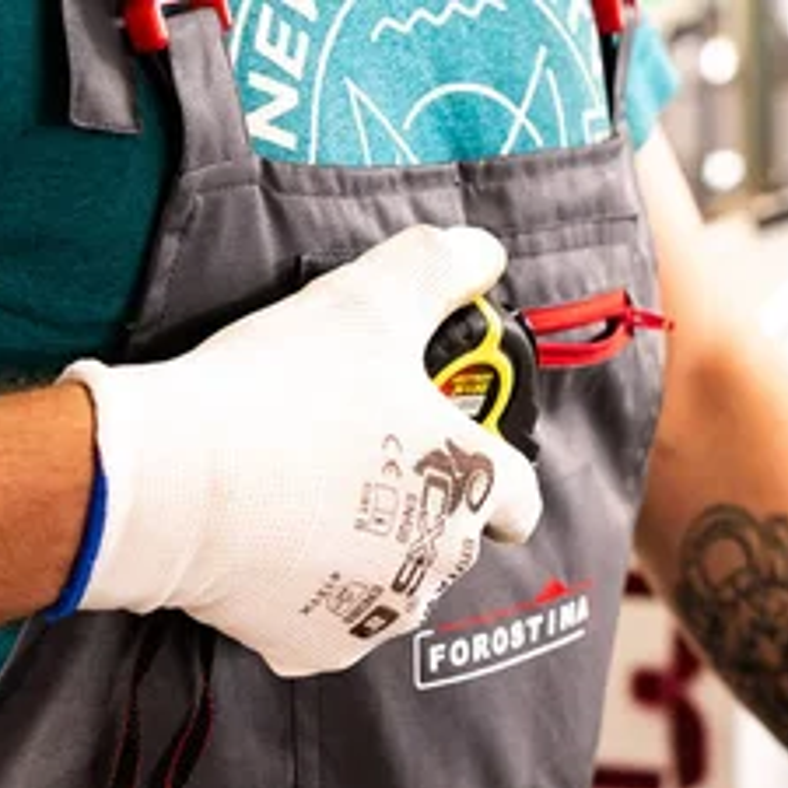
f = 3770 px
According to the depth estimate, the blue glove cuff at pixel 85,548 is 1.3 m from the camera.
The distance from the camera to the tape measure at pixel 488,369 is 1.4 m.
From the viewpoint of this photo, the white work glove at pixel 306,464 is 1.3 m away.
